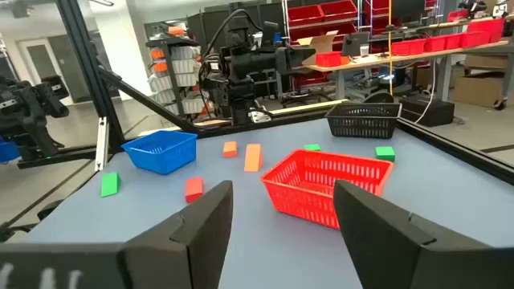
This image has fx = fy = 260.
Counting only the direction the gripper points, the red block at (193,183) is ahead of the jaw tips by 12.3 inches.
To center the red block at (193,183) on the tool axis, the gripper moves 4.9 inches to the left and 6.6 inches down.
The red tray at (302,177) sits 17.1 inches from the camera.
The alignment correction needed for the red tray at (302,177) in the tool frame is 2.5 inches to the right and 5.7 inches down.
